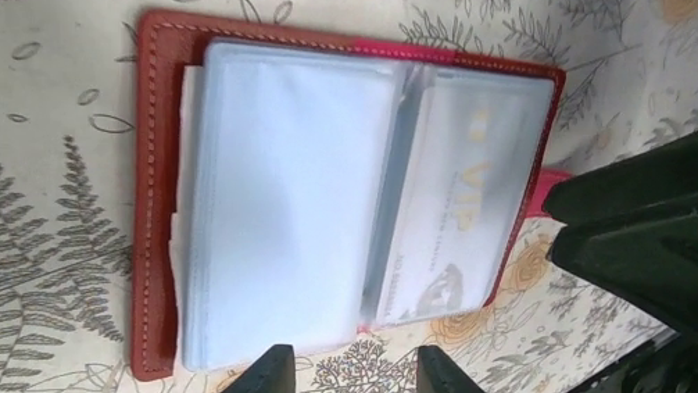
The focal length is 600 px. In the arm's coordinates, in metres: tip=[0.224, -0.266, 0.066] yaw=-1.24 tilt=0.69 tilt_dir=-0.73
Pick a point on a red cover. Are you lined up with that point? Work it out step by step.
Red cover: at (178, 32)
Going straight down, the gripper lands at: (273, 274)
Offset right in the picture ≈ -0.016 m
Offset up in the picture ≈ 0.069 m
Picture right, in the arm's axes = (cos(yaw), sin(yaw)) = (cos(-1.24), sin(-1.24)) = (0.325, -0.946)
Picture up, in the arm's axes = (-sin(yaw), cos(yaw)) = (0.946, 0.325)
Move = offset right × picture right + offset up × picture up = -0.016 × (0.325, -0.946) + 0.069 × (0.946, 0.325) = (0.060, 0.038) m
Goal = tip + move = (0.224, -0.266) + (0.060, 0.038) = (0.284, -0.228) m
Distance to move = √(0.060² + 0.038²) = 0.071 m
Lined up (within 0.02 m)? 0.071 ≥ 0.02, so no
